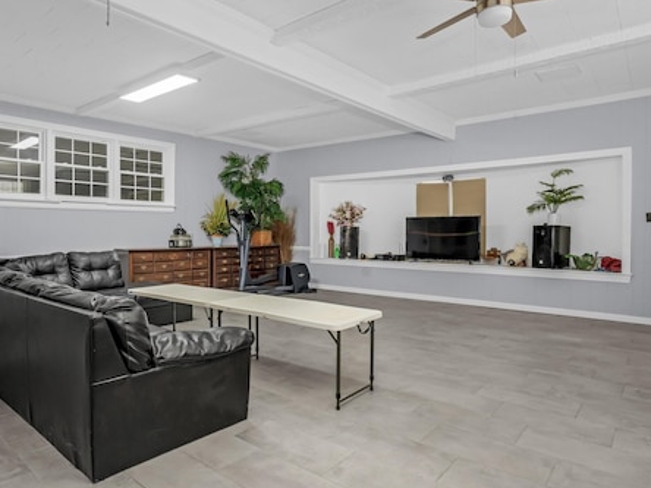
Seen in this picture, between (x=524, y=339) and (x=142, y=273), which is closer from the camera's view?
(x=524, y=339)

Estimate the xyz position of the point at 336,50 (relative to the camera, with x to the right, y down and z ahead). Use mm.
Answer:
(91, -1929, 4448)

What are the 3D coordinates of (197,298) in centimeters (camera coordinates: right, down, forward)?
(-118, 50, 396)

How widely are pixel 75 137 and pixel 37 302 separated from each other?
15.7 ft

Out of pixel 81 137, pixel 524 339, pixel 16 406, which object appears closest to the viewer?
pixel 16 406

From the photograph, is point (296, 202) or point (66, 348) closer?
point (66, 348)

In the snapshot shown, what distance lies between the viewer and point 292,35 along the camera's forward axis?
149 inches

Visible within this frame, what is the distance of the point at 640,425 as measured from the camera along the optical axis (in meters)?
2.96

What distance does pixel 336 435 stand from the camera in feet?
8.66

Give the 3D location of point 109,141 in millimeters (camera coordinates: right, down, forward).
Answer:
(-3402, -1610, 6641)

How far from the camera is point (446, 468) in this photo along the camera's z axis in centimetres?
234

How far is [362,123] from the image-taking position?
738 cm

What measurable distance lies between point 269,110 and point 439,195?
325cm

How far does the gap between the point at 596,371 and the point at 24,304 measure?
4452 millimetres

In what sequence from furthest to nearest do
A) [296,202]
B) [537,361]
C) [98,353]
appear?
[296,202]
[537,361]
[98,353]

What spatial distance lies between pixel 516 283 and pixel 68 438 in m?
6.30

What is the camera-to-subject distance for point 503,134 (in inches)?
274

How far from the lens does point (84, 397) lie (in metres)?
2.03

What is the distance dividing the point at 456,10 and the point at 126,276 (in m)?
5.23

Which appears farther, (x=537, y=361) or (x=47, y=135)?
(x=47, y=135)

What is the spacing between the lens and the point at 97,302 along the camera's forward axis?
215cm

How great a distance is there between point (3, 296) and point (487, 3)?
369 cm

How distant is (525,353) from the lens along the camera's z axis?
15.0 feet
